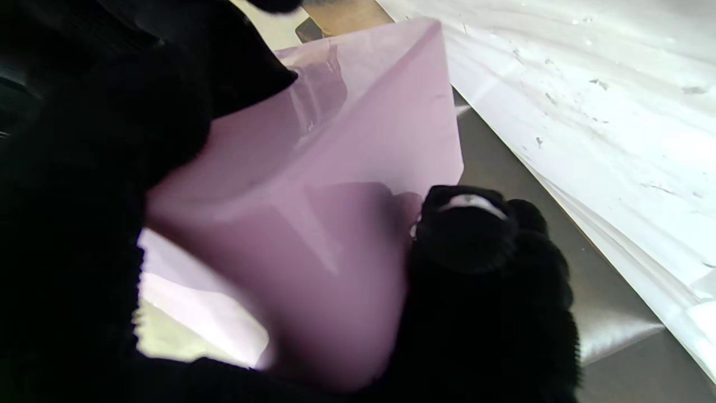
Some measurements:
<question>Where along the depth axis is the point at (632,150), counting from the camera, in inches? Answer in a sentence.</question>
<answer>That's 8.6 inches.</answer>
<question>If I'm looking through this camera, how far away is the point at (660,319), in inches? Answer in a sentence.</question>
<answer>The camera is 14.7 inches from the point at (660,319).</answer>
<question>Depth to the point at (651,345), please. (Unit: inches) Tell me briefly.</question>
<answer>Around 14.7 inches.</answer>
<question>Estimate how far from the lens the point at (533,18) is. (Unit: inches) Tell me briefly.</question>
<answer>About 8.5 inches.</answer>
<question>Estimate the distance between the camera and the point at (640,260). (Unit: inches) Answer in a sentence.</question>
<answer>It's about 12.7 inches away.</answer>
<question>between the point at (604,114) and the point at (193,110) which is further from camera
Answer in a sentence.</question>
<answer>It's the point at (604,114).</answer>
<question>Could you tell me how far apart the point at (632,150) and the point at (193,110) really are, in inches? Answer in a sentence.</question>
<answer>It comes to 11.1 inches.</answer>
